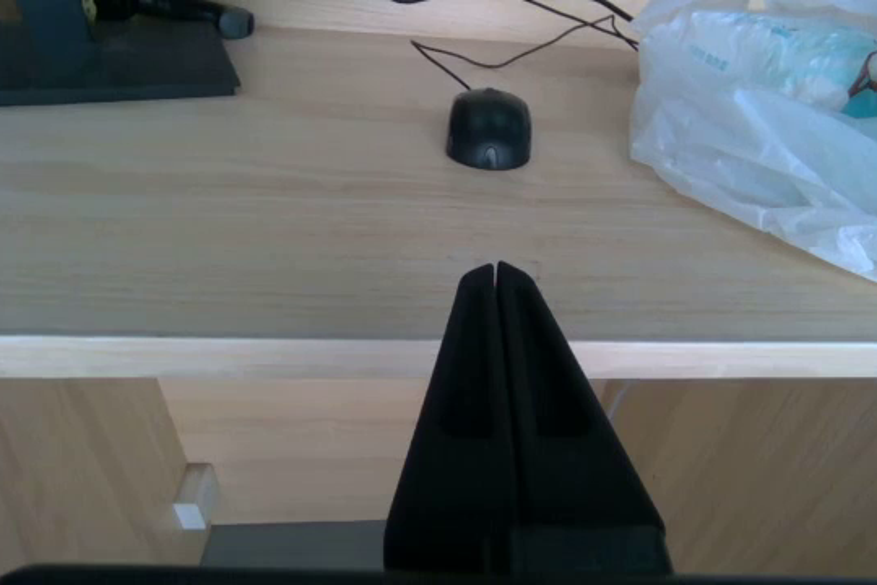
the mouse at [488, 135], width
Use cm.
4.9 cm
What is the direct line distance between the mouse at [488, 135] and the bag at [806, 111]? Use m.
0.164 m
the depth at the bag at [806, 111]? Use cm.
25.9 cm
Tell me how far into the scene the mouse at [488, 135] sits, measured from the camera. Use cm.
31.8 cm
